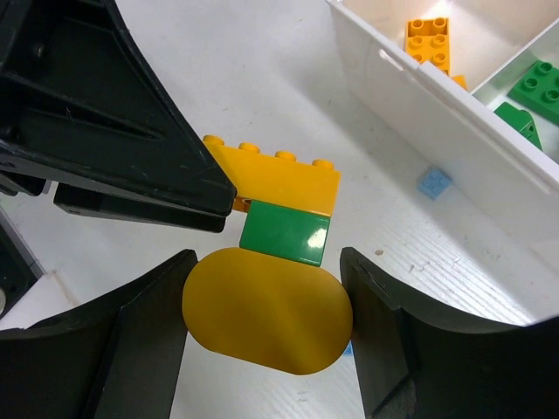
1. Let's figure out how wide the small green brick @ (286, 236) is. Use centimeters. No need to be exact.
2 centimeters.
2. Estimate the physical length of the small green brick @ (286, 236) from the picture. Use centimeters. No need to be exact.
3 centimeters.
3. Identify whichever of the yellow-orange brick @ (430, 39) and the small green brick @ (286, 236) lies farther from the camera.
The yellow-orange brick.
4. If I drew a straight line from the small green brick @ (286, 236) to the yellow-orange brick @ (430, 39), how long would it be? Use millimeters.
223 millimeters.
